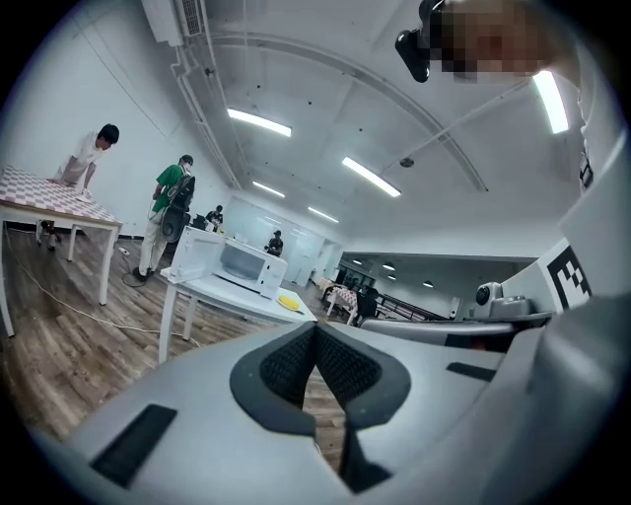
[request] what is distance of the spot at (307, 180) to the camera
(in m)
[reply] 5.06 m
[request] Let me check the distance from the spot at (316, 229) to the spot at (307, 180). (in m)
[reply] 1.87 m
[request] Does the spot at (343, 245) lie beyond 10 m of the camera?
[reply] no
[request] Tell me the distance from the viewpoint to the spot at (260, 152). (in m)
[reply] 4.24 m
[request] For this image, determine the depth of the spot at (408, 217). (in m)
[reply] 3.56 m
